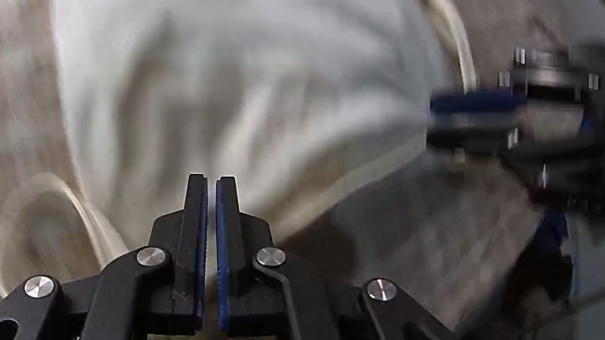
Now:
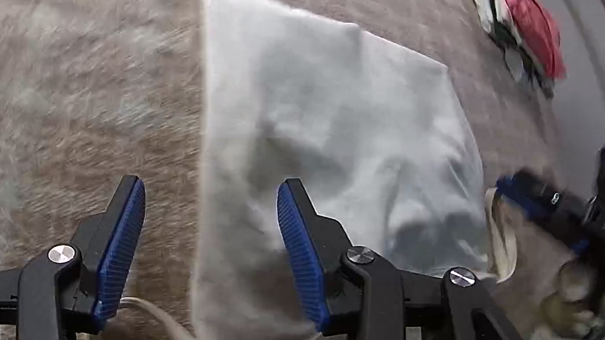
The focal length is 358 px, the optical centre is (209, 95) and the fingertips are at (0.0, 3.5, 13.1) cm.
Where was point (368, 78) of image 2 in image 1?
out of view
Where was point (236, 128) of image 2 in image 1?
[94, 112]
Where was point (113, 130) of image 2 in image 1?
[10, 156]
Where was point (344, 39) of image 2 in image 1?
out of view
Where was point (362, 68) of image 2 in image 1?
out of view
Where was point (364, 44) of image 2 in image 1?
out of view
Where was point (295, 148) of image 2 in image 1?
[163, 108]
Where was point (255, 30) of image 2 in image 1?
[102, 1]
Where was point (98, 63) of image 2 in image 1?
out of view
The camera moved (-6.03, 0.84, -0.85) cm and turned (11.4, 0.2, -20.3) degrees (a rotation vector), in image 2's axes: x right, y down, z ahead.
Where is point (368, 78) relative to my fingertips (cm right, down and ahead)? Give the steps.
In image 1: out of view, so can't triangulate
Estimated depth ≈ 21.0 cm
Right of the camera ≈ 10.0 cm
Down from the camera ≈ -1.1 cm
Offset = (right, down, depth) - fingertips = (10.0, -1.1, 21.0) - (0.0, 3.5, 13.1) = (10.0, -4.6, 7.9) cm
Is that point where the fingertips would close? no
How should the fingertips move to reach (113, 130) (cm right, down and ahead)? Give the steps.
In image 1: (10, 156)
Lens distortion: too large to triangulate
Estimated depth ≈ 14.8 cm
Right of the camera = (x - centre x) × depth / focal length = (113 - 209) × 14.8 / 358 = -4.0 cm
Down from the camera = (y - centre y) × depth / focal length = (130 - 95) × 14.8 / 358 = 1.4 cm
Offset = (right, down, depth) - fingertips = (-4.0, 1.4, 14.8) - (0.0, 3.5, 13.1) = (-4.0, -2.1, 1.7) cm
Is that point where the fingertips would close? no
